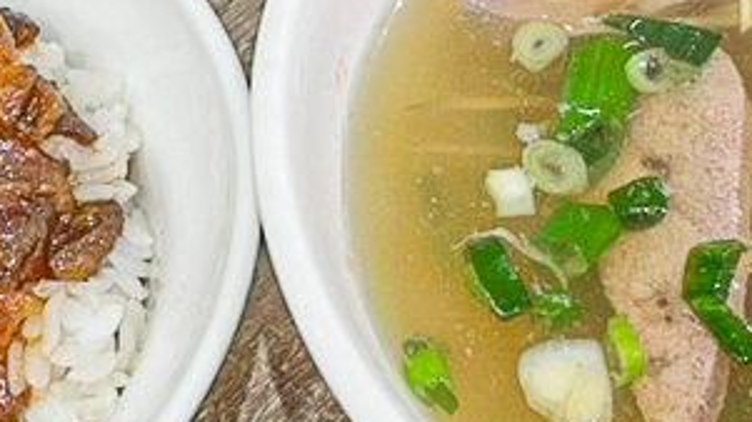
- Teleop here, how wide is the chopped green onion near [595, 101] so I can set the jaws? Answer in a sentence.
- The width of the chopped green onion near [595, 101] is 0.9 cm.
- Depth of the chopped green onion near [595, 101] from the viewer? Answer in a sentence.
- The image puts the chopped green onion near [595, 101] at a depth of 27.4 cm.
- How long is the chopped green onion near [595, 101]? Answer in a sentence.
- End to end, the chopped green onion near [595, 101] spans about 1.8 cm.
